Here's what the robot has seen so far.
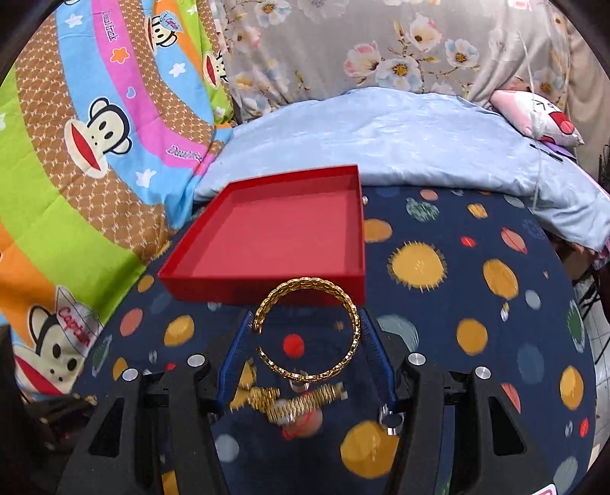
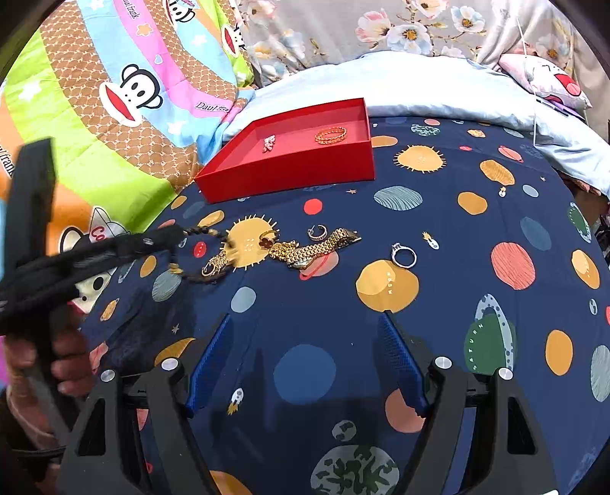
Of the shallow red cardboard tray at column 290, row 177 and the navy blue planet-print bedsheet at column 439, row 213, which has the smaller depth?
The navy blue planet-print bedsheet.
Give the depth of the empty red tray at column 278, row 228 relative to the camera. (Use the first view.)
35.3 cm.
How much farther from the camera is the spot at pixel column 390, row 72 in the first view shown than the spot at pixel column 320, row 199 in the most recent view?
52.6 cm.
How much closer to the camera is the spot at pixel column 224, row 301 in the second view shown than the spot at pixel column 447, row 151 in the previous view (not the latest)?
19.6 cm.
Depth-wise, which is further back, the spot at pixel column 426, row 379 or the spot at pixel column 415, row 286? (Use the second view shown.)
The spot at pixel column 415, row 286.
